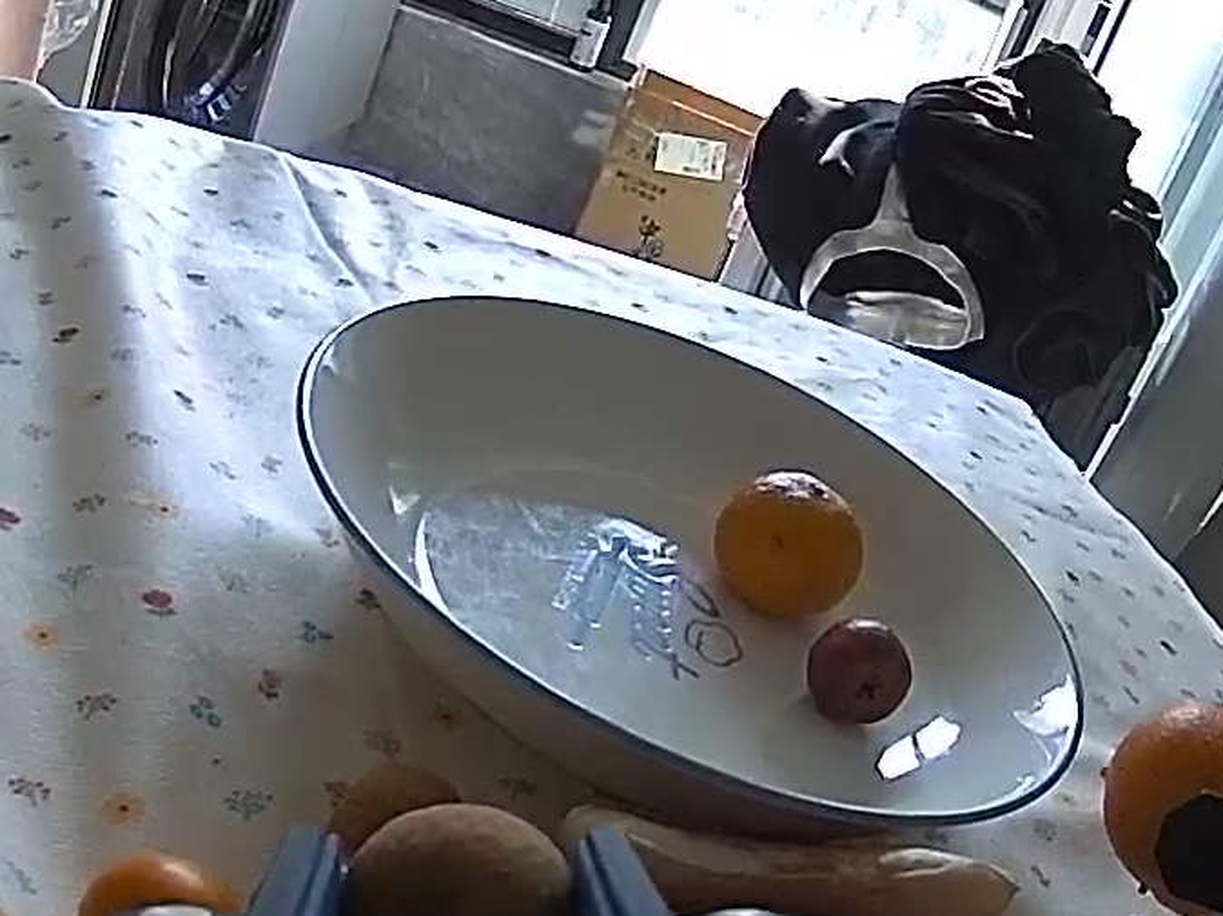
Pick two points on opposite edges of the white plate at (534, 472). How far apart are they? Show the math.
Actual span ≈ 19.8 cm
Edge pixels: (304, 375), (1054, 779)
Span in pixels = √((1054 - 304)² + (779 - 375)²) = 852 px
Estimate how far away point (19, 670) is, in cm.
26.0
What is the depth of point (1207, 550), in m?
1.253
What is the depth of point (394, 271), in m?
0.490
